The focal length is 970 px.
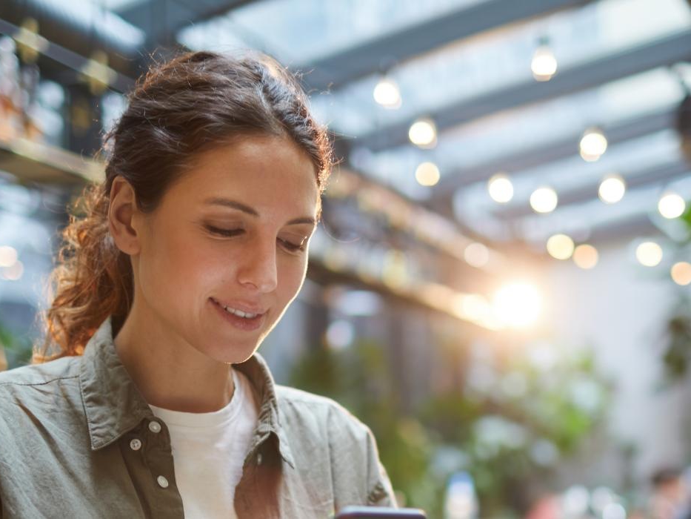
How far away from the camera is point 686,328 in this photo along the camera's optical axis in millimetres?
9186

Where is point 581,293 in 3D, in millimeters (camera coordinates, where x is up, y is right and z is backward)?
(-373, 2604, -10546)

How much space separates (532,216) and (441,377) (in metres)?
2.02

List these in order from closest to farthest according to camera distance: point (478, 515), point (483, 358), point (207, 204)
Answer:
point (207, 204) → point (478, 515) → point (483, 358)

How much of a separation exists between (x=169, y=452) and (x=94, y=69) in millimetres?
3501

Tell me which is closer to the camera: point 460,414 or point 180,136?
point 180,136

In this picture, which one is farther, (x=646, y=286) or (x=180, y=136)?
(x=646, y=286)

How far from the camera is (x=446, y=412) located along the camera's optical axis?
361 inches

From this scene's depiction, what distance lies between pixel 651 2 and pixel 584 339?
5.08 m

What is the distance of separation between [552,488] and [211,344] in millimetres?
9362

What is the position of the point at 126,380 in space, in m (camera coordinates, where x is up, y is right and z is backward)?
(-0.15, -0.27, -1.20)

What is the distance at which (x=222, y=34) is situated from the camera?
235 inches

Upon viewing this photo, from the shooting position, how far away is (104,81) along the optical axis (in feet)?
14.4

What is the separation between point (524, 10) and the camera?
574cm

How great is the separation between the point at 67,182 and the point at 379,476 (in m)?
2.96

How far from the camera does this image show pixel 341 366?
7.47 m

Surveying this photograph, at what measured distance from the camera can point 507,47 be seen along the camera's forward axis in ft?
22.9

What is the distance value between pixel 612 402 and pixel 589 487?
911 mm

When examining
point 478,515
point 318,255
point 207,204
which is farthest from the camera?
point 478,515

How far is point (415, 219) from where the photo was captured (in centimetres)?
759

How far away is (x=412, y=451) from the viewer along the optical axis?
7171mm

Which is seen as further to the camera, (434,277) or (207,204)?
(434,277)

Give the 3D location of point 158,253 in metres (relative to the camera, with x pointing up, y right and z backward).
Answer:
(0.01, -0.22, -1.15)
